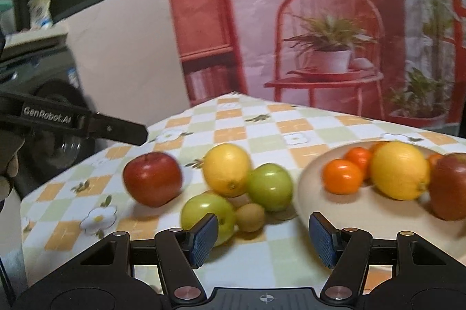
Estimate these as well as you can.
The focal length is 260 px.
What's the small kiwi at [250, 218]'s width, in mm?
26 mm
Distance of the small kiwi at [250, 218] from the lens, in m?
0.220 m from the camera.
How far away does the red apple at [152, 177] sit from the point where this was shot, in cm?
Close to 24.8 cm.
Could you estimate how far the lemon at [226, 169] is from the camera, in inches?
About 9.9 in from the camera.
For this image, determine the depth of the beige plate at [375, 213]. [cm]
About 22.2 cm from the camera.
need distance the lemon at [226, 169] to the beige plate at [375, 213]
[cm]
It comes to 15.0 cm.
